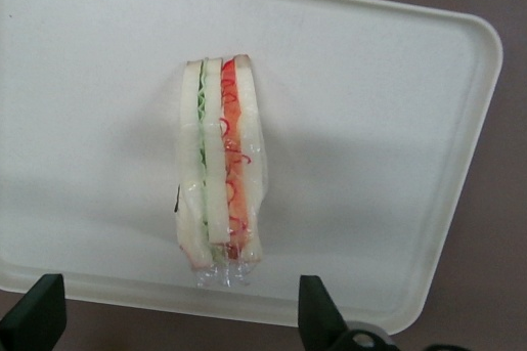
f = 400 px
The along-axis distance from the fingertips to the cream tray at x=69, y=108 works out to 6 inches.
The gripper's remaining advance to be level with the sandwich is 3 inches.
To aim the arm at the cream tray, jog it 4 inches to the left and 2 inches up.
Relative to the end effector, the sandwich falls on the right.
